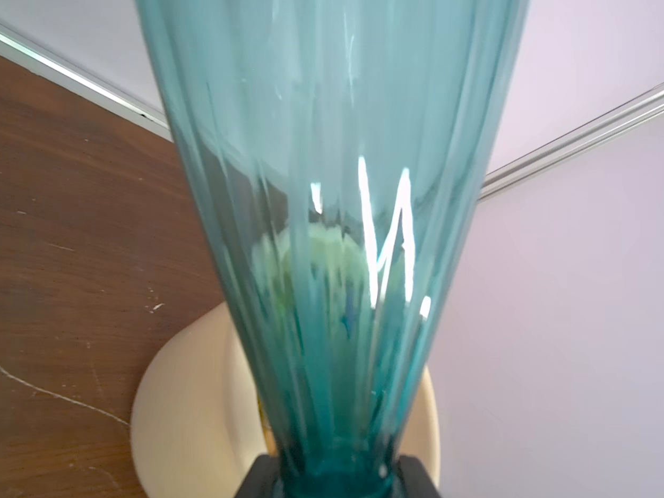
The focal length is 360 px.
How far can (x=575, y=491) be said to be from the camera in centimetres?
50.1

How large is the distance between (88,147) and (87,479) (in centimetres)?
26.9

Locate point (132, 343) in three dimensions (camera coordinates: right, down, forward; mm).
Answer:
(-173, 77, 309)

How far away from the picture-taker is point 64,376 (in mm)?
263

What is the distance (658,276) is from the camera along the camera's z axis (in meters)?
0.495

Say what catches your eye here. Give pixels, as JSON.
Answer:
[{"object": "bottle", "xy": [321, 136]}]

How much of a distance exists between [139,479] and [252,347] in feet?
0.892

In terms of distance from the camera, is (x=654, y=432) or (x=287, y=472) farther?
(x=654, y=432)

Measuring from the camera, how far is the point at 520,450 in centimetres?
55.2

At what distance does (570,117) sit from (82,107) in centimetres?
66.6

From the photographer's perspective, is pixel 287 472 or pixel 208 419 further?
pixel 208 419

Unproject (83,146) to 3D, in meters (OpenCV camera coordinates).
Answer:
(-0.237, -0.091, 0.343)

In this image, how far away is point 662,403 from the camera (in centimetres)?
46.7

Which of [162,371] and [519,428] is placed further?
[519,428]

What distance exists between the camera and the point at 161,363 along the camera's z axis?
0.269 m

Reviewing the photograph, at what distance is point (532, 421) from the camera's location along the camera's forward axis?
21.76 inches

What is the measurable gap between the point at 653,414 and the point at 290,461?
2.018 ft

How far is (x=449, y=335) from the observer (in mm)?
659
